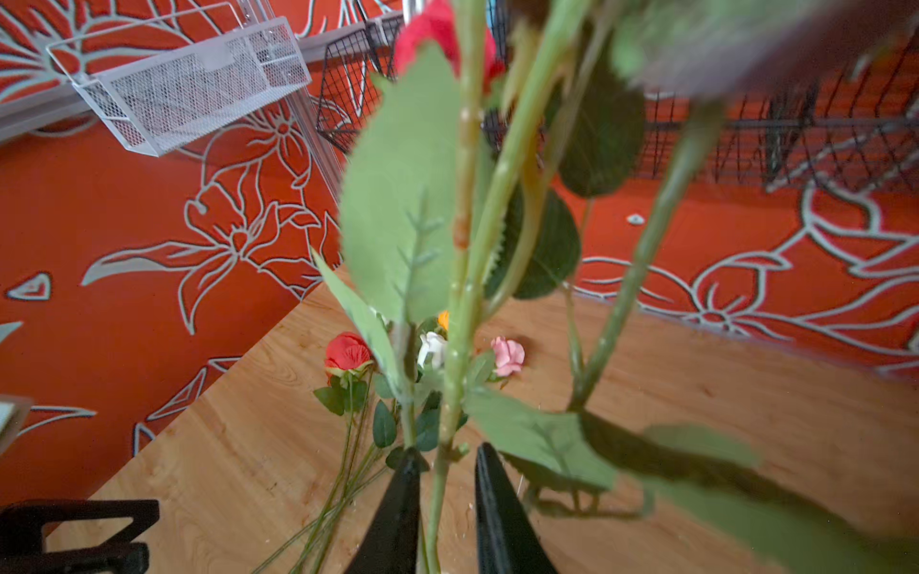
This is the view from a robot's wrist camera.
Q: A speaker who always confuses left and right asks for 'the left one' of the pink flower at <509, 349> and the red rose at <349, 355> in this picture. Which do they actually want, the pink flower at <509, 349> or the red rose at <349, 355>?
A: the pink flower
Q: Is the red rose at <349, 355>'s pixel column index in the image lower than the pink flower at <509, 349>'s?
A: yes
